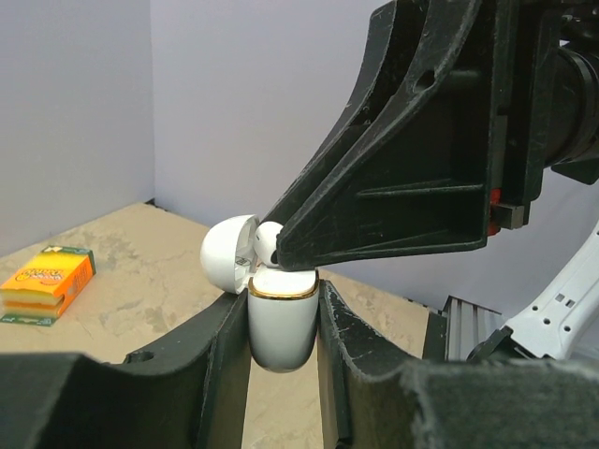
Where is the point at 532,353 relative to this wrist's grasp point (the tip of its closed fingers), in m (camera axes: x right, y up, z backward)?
(0.248, -0.108, -0.233)

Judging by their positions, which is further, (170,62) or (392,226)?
(170,62)

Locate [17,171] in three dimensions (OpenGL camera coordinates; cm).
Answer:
(-48.0, 9.3, -60.1)

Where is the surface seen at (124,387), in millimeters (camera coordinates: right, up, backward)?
(-21, -18, -42)

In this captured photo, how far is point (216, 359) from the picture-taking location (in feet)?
0.24

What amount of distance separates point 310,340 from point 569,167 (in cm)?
19.7

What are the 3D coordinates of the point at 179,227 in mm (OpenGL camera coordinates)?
(-277, -1, -798)

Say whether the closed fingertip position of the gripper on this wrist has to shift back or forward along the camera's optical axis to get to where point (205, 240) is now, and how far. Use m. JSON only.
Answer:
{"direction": "back", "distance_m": 0.038}

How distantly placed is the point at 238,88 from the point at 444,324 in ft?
1.99

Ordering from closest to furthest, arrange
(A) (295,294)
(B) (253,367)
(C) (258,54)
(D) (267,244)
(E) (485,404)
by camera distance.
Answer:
1. (E) (485,404)
2. (A) (295,294)
3. (D) (267,244)
4. (B) (253,367)
5. (C) (258,54)

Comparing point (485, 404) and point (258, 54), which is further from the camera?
point (258, 54)

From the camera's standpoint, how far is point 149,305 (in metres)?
0.57

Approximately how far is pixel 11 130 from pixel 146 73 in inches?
11.78

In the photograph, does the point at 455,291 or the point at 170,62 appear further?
the point at 170,62

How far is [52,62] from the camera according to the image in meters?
0.60

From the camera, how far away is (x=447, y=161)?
138 millimetres

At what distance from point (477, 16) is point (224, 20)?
2.248 ft

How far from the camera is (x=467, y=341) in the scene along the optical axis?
0.62 m

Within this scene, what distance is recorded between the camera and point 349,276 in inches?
30.92

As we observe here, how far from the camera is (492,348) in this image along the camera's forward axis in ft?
1.30

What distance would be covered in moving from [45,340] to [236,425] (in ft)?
1.69

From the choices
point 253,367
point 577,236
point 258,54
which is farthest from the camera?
point 258,54

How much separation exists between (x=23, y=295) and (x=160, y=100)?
0.50 m

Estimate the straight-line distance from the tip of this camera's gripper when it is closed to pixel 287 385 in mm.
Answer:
384

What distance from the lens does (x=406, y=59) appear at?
156 mm

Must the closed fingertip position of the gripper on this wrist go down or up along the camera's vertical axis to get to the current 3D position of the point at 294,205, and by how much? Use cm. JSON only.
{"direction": "up", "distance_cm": 3.3}

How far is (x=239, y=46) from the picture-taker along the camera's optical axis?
2.278 ft
